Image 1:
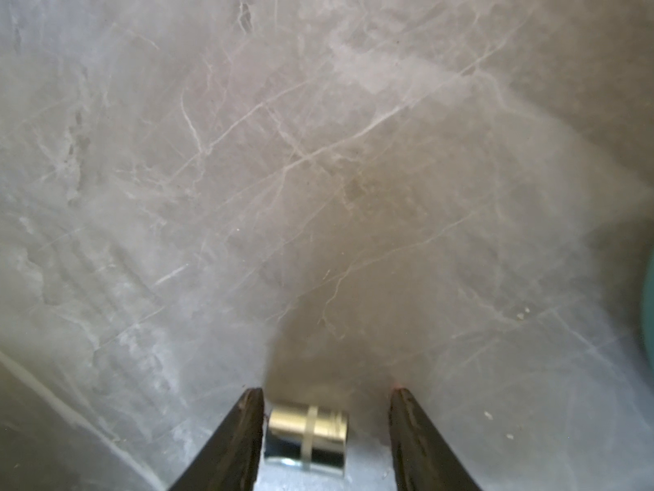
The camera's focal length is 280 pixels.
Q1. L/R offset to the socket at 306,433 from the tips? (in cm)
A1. Left 0.4 cm.

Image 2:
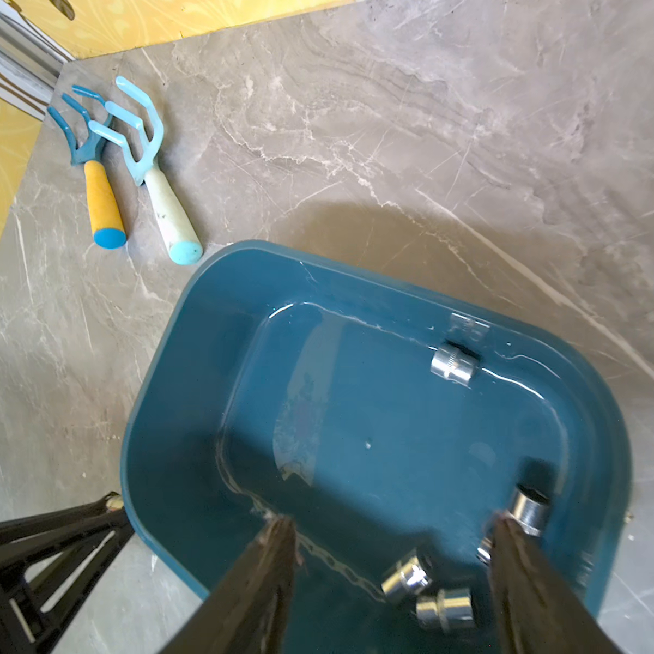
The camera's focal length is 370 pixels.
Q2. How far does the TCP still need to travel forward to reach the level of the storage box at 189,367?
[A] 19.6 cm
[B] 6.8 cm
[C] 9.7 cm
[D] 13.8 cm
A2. D

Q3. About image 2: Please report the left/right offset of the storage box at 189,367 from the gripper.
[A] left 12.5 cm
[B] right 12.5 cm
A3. A

